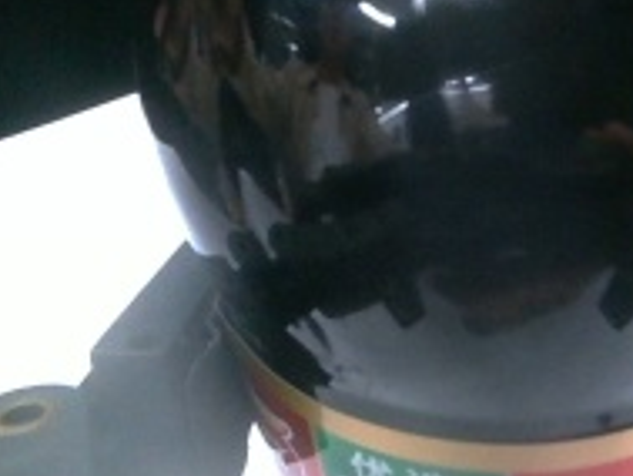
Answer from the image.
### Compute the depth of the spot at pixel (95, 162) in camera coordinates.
41.1 centimetres.

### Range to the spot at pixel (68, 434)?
6.6 centimetres.

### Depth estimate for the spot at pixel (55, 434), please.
6.6 centimetres.

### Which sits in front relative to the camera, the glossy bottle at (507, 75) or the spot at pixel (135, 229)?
The glossy bottle at (507, 75).

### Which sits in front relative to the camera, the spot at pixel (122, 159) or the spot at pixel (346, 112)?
The spot at pixel (346, 112).

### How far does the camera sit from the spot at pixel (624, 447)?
5.9 centimetres.

